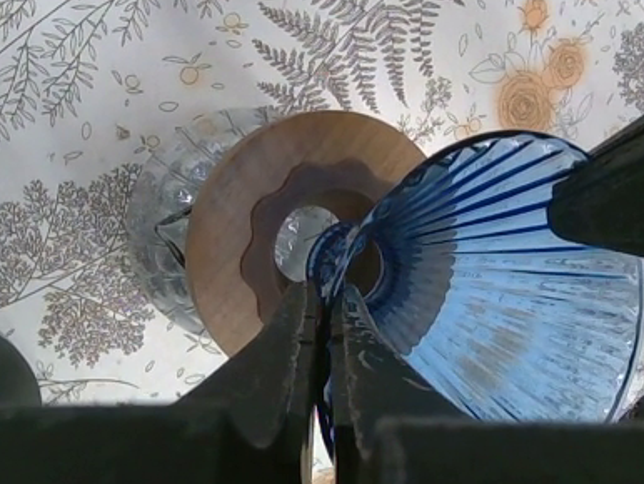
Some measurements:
- depth from camera for pixel x=97, y=302
- 12.0 inches
- Estimate the distance that separates pixel x=391, y=272 and pixel x=79, y=359.
- 6.8 inches
- Give the 3D distance separating pixel x=518, y=374 and pixel x=539, y=272.
- 1.2 inches
- Pixel x=97, y=302 to pixel x=157, y=314, how far?
- 1.1 inches
- camera to pixel x=391, y=272 distance pls
- 8.0 inches
- From where the camera is, is pixel x=157, y=314 the more distant one compared to pixel x=539, y=272? True or false?
- true
- Out of pixel x=518, y=374 and pixel x=211, y=50, which is closer in?
- pixel x=518, y=374
